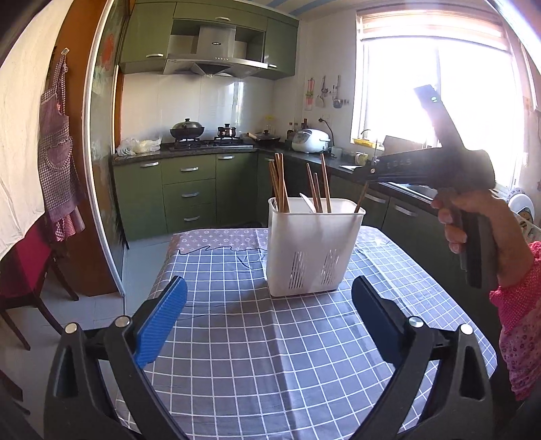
is there a blue checked tablecloth here
Reply YES or NO. YES.
From the camera, how far is the white slotted utensil holder? Roughly is fine. Write numbers in words. Thirty centimetres.
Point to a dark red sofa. No dark red sofa visible.
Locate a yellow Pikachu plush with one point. Not in the image.
